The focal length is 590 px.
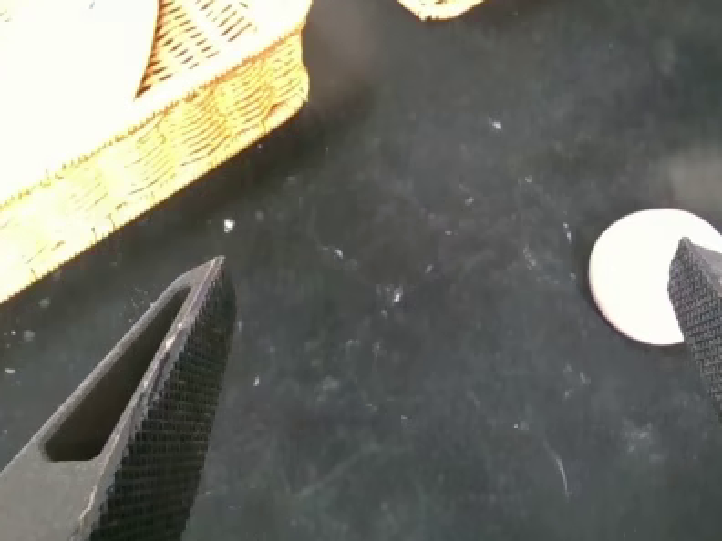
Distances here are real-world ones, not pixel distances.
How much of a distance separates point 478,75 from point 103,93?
203 mm

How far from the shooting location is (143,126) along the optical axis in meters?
0.256

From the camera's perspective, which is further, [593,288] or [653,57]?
[653,57]

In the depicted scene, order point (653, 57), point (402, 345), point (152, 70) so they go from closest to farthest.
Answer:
1. point (402, 345)
2. point (152, 70)
3. point (653, 57)

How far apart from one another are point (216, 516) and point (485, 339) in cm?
14.8

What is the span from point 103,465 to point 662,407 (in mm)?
280

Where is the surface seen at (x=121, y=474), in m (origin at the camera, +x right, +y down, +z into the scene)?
(-0.028, 0.024, 0.071)

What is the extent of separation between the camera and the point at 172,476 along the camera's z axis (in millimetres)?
85

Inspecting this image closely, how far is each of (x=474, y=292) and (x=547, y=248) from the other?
49 millimetres

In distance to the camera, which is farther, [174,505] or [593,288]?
[593,288]

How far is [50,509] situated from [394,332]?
0.746ft

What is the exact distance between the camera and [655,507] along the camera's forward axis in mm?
263

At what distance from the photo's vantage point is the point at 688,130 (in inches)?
13.46

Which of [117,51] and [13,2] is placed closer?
[117,51]

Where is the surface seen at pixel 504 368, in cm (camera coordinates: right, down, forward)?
(7.1, 4.8, 28.4)

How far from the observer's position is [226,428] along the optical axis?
26.8 cm

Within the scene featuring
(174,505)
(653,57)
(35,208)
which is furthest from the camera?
(653,57)

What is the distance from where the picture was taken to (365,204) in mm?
312

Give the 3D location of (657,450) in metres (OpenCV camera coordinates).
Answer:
(0.144, 0.088, 0.273)

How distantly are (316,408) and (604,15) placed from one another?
0.996 feet

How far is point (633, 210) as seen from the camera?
12.64 inches

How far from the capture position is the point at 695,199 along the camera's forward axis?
32.5 cm

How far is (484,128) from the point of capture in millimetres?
334
